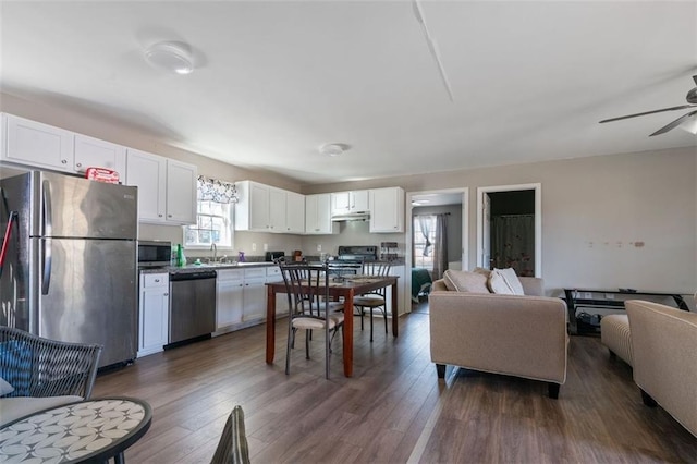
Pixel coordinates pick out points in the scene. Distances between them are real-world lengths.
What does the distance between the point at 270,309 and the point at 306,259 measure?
3333 millimetres

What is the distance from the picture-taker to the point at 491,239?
7105 mm

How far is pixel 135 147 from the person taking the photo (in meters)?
3.80

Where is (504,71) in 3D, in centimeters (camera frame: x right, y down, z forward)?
(117, -120, 248)

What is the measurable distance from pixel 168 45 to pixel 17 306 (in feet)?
7.58

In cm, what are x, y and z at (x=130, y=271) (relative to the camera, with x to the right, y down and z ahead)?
(-205, 37, 310)

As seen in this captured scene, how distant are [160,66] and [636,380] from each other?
4.06m

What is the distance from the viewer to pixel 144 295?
3316 millimetres

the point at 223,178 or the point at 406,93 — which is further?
the point at 223,178

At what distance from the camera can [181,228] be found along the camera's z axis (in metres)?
4.32

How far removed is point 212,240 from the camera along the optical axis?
192 inches

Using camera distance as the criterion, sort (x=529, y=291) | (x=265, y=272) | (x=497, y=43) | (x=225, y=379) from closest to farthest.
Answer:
(x=497, y=43) < (x=225, y=379) < (x=529, y=291) < (x=265, y=272)

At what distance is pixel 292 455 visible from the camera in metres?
1.76

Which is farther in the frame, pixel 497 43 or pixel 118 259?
pixel 118 259

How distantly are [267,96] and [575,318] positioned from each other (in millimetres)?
4616

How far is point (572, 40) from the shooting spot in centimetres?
212

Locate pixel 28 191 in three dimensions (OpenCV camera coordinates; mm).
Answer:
(-2472, -316, 2562)

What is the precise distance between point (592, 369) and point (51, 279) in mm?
4656

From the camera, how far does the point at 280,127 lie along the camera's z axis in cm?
365

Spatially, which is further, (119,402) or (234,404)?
(234,404)

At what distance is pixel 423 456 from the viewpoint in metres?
1.75

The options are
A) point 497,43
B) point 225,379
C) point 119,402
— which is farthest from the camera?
point 225,379

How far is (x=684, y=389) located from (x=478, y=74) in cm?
235
